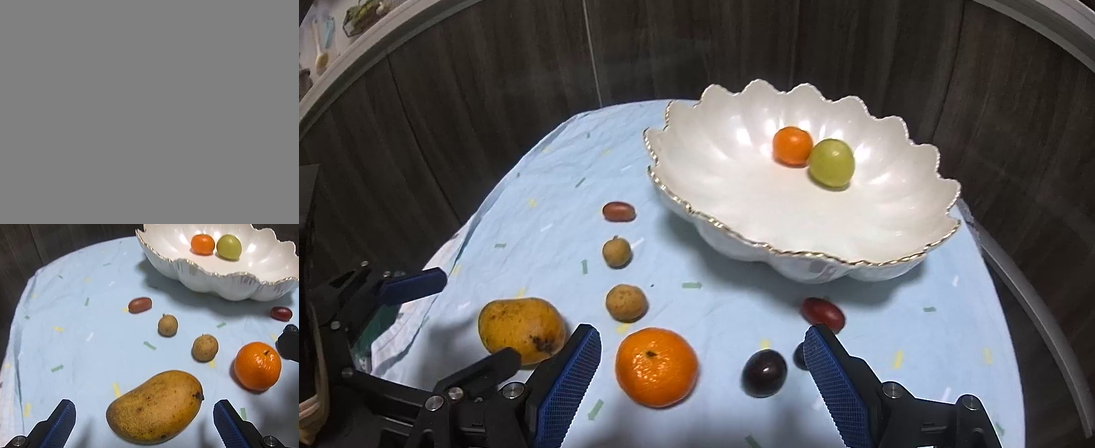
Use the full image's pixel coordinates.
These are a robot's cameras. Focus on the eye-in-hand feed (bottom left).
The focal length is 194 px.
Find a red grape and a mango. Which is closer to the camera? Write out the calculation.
Red grape: pixel (139, 305), depth ≈ 23.4 cm
Mango: pixel (156, 406), depth ≈ 13.0 cm
Compare the depths: 13.0 < 23.4
Closer to the camera: mango
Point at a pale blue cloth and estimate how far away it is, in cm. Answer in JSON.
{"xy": [71, 336], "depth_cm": 22.1}
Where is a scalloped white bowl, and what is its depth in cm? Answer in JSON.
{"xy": [266, 289], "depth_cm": 18.0}
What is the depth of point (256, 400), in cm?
15.3
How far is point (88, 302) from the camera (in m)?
0.26
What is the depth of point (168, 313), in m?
0.23
